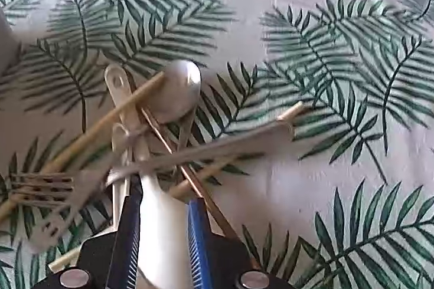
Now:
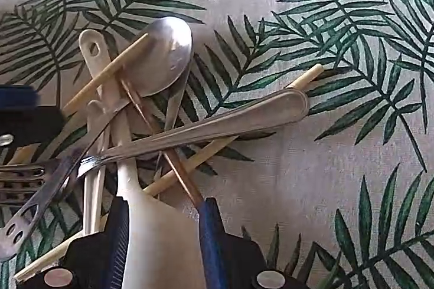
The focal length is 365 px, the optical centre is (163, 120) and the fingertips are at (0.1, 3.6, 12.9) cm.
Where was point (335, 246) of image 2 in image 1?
[316, 240]
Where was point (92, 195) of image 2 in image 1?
[119, 199]
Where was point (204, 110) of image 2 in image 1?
[209, 136]
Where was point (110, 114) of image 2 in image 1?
[132, 136]
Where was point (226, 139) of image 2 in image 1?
[228, 158]
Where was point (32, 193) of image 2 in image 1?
[63, 197]
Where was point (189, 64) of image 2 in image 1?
[197, 99]
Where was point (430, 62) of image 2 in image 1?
[391, 101]
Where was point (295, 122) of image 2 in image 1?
[282, 146]
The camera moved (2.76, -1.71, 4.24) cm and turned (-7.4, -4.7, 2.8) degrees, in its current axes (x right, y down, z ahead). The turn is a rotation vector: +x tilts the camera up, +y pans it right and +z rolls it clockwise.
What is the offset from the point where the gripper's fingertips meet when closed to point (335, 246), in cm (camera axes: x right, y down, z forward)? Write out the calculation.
Match in image 1: (316, 240)
Lens distortion: large, but it has little effect on this depth
Without the rotation = (316, 240) rotated by (7.4, 4.7, -2.8) degrees = (351, 185)
Shift in y = 185 - 246 = -61 px
Pixels from centre = 185 - 120 = 65 px
Depth = (focal length * move down - pixels from centre * move ahead) / shift = (365 * (-1.71) - 65 * 4.24) / (-61) = (-624.15 - 275.6) / (-61) = -899.75 / (-61) = 14.8 cm
Right of the camera ~ 7.9 cm
Down from the camera ~ 5.8 cm
From the fingertips = (right, down, depth) - fingertips = (7.9, 5.8, 14.8) - (0.1, 3.6, 12.9) = (7.8, 2.2, 1.9) cm
Would closing now pinch that exact spot? no
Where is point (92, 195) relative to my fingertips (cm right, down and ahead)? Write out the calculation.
Match in image 1: (119, 199)
Lens distortion: small
Without the rotation = (119, 199) rotated by (7.4, 4.7, -2.8) degrees = (152, 152)
Shift in x = 152 - 92 = 60 px
Pixels from centre = 152 - 163 = -11 px
Depth = (focal length * move right - pixels from centre * move ahead) / shift = (365 * 2.76 - (-11) * 4.24) / 60 = (1007.4 - (-46.64)) / 60 = 1054.04 / 60 = 17.6 cm
Right of the camera ~ -3.6 cm
Down from the camera ~ 3.7 cm
From the fingertips = (right, down, depth) - fingertips = (-3.6, 3.7, 17.6) - (0.1, 3.6, 12.9) = (-3.7, 0.1, 4.7) cm
Would closing now pinch that exact spot? no
